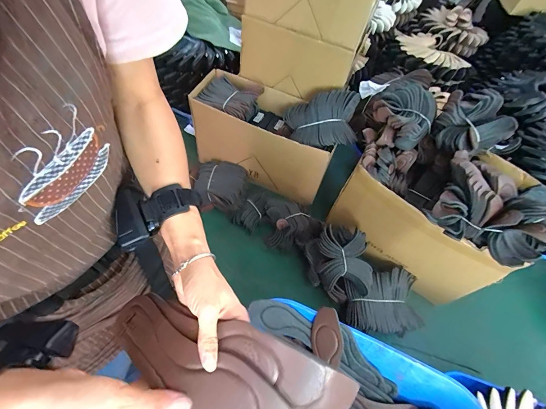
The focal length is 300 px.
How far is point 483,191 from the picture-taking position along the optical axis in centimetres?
84.7

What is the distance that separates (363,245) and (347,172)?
1.291ft

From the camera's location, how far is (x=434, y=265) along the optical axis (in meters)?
1.161

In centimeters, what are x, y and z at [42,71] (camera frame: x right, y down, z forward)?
(-14.0, -8.1, 17.6)

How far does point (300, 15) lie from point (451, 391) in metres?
1.291

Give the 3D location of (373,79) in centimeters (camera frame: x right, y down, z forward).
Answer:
(48.8, -60.7, 146.7)

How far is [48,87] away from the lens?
0.595 ft

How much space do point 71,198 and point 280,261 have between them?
117.2 centimetres

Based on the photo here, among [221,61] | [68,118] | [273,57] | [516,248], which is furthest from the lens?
[221,61]

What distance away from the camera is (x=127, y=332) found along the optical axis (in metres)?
0.332

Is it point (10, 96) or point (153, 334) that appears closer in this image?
point (10, 96)

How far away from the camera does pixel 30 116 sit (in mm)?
173

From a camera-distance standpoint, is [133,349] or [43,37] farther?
[133,349]

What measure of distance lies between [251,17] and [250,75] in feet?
0.780

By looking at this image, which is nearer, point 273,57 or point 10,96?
point 10,96

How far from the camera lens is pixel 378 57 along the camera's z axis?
1.955 m

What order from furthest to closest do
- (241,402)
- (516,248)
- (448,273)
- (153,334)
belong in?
(448,273)
(516,248)
(153,334)
(241,402)

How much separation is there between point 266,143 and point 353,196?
0.439m

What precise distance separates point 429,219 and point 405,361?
0.471 meters

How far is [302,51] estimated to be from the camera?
1244 mm

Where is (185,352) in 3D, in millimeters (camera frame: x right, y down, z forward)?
(-90, 151, 299)

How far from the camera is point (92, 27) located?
204 mm

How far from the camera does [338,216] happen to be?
130.7 cm
